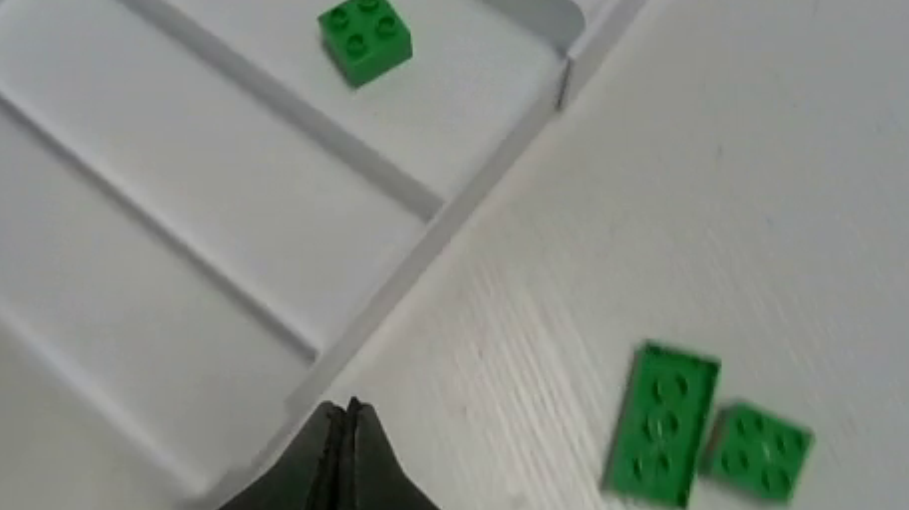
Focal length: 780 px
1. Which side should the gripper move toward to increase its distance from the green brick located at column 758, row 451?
Left.
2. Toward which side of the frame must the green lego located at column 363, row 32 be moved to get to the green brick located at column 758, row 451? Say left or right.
Right.
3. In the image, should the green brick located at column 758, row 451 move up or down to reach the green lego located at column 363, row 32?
Up.
